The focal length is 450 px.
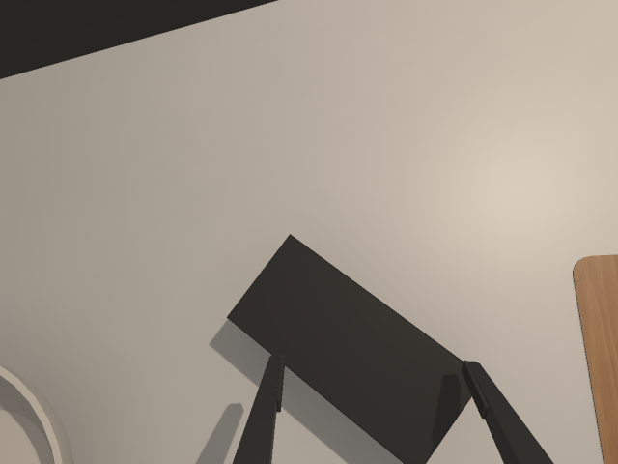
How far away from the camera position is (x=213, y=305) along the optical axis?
216 millimetres

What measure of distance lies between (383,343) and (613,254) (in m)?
0.110

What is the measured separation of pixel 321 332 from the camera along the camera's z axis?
0.179m

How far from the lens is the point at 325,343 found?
178 millimetres

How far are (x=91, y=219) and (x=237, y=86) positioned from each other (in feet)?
0.337

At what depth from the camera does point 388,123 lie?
22.3cm

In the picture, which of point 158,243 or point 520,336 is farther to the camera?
point 158,243

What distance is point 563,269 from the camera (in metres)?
0.198

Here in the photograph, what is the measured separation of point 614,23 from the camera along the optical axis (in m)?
0.218

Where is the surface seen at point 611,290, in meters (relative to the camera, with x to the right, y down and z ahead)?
(0.129, 0.025, 0.193)

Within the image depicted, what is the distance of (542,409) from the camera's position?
0.188 m

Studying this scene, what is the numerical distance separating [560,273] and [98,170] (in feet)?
0.757

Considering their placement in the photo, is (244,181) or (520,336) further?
(244,181)

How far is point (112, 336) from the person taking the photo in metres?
0.219

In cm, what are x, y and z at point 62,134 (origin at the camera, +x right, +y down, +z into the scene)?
(-13.4, -5.3, 24.7)

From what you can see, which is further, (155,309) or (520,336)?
(155,309)

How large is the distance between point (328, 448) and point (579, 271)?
0.133m
